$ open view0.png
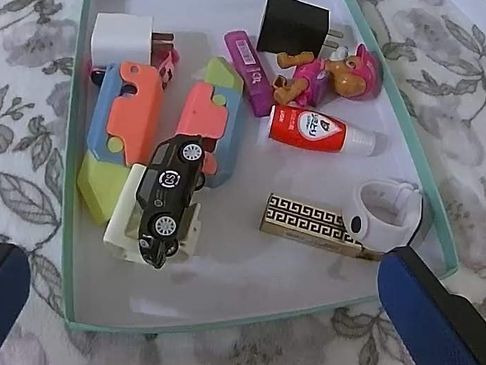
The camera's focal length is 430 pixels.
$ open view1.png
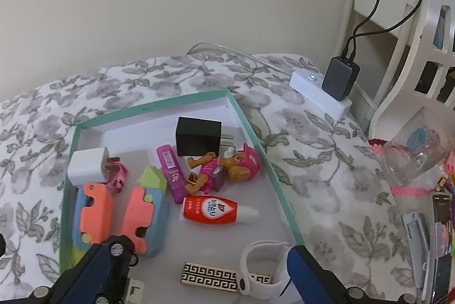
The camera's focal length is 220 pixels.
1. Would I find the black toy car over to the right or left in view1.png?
left
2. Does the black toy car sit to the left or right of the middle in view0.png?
left
